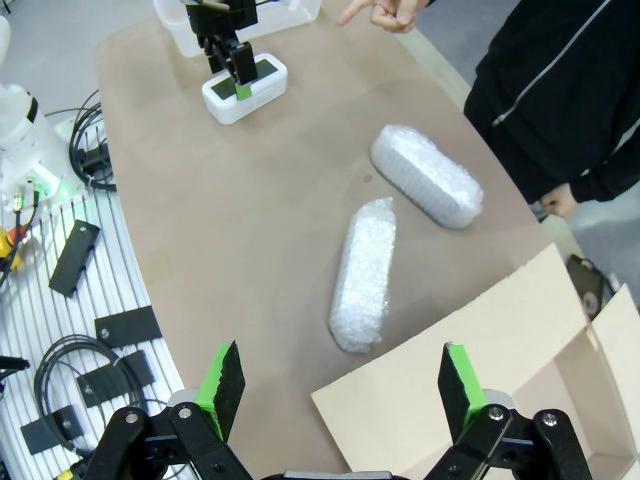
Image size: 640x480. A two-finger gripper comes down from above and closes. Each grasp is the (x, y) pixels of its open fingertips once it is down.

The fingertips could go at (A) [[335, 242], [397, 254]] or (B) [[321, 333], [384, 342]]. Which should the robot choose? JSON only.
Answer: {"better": "A", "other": "off_balance"}

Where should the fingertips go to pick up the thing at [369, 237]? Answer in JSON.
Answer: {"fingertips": [[332, 265], [392, 275]]}

